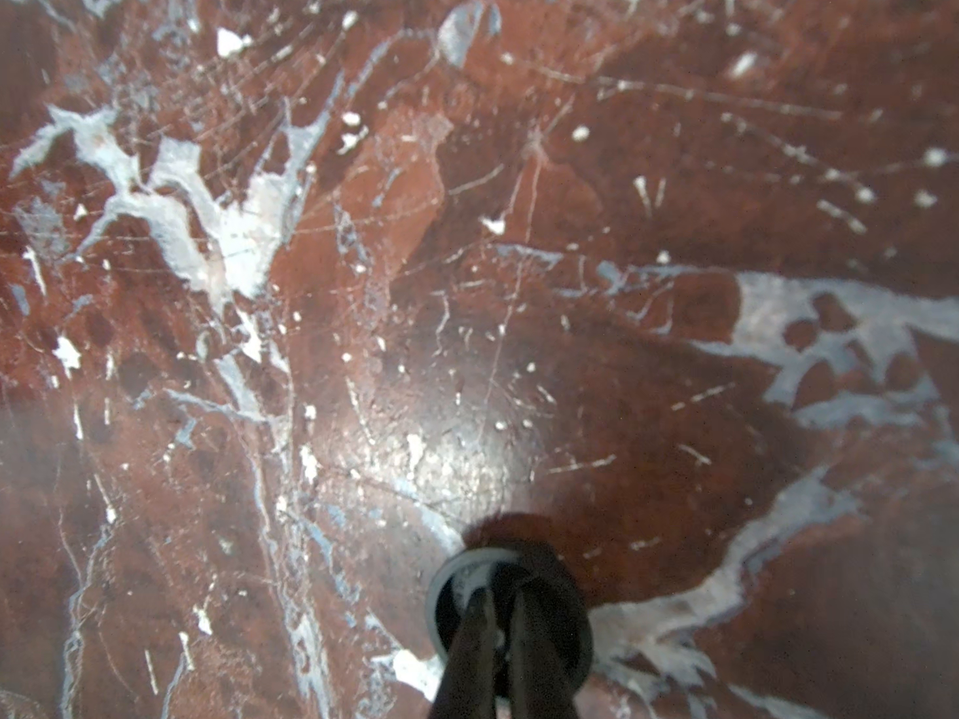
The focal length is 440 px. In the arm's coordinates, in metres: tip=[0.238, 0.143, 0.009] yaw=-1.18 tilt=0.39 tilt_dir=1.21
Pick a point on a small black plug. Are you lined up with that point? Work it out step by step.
Small black plug: pixel (564, 615)
Going straight down, the gripper lands at: (502, 603)
Gap right in the image ≈ 0.013 m
Gap up in the image ≈ 0.000 m
Image right, in the arm's axes = (cos(yaw), sin(yaw)) = (cos(-1.18), sin(-1.18)) = (0.381, -0.925)
Image up, in the arm's axes = (-sin(yaw), cos(yaw)) = (0.925, 0.381)
Move = gap right × image right + gap up × image up = 0.013 × (0.381, -0.925) + 0.000 × (0.925, 0.381) = (0.005, -0.012) m
New position = tip + move = (0.238, 0.143) + (0.005, -0.012) = (0.243, 0.131) m
Length of the move = √(0.005² + (-0.012)²) = 0.013 m
Lined up (within 0.02 m)? 0.013 < 0.02, so yes
